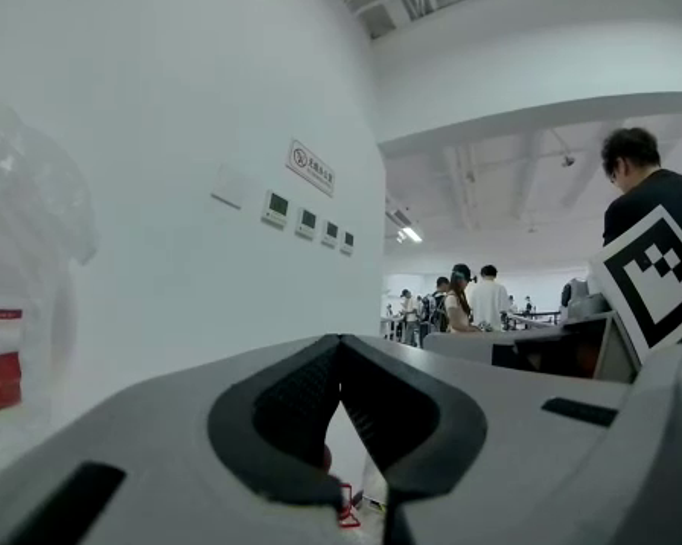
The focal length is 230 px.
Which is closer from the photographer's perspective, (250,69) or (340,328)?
(250,69)

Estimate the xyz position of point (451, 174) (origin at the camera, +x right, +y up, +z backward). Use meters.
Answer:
(1.866, 1.575, -3.377)

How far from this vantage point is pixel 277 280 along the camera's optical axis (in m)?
0.649

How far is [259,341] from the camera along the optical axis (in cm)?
59.9

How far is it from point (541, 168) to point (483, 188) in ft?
3.524

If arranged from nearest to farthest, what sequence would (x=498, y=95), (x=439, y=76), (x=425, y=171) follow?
(x=498, y=95) < (x=439, y=76) < (x=425, y=171)

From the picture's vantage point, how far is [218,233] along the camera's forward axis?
486 millimetres

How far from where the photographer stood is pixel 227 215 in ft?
1.644

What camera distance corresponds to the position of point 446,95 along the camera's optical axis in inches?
40.15

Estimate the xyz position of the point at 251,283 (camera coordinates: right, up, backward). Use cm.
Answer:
(-22.8, -3.4, -57.5)

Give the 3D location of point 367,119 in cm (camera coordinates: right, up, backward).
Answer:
(16.4, 88.8, -114.6)

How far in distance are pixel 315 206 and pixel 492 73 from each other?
1298 mm

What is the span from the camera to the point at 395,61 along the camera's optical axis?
4.037ft

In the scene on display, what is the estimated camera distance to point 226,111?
453 mm

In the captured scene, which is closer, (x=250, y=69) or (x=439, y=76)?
(x=250, y=69)

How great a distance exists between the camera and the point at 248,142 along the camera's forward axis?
52.5cm

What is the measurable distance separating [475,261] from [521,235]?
1.148 metres

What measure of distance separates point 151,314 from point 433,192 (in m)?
4.490

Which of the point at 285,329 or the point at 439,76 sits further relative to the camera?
the point at 439,76

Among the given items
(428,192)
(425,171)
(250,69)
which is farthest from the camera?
(428,192)

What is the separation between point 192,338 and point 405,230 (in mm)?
4307

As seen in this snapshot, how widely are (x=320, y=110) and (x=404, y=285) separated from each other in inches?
175.34

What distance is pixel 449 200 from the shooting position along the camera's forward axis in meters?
4.171
